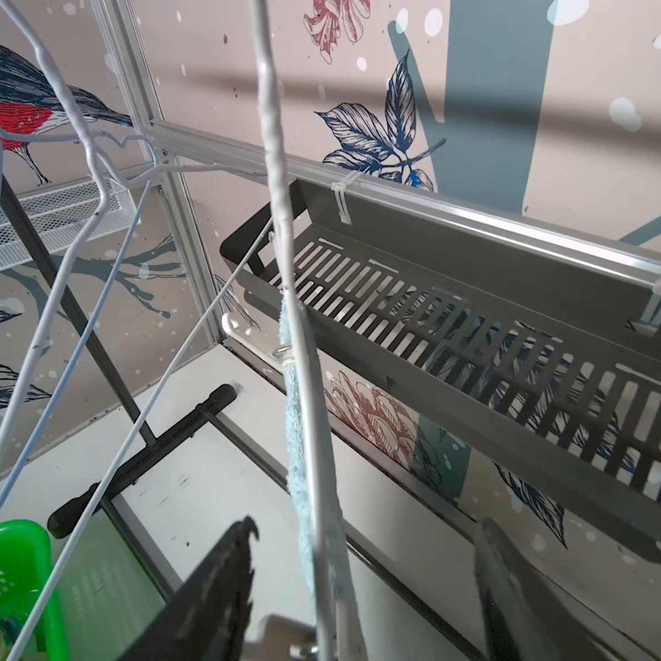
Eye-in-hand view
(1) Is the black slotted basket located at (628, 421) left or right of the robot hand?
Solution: Right
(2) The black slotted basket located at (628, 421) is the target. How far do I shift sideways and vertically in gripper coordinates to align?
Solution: Right by 17.1 cm, then down by 7.1 cm
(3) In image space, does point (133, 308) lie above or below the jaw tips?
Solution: Above
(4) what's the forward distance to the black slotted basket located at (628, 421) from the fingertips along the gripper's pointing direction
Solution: 12.9 cm
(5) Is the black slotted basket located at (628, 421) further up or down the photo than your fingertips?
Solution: Up
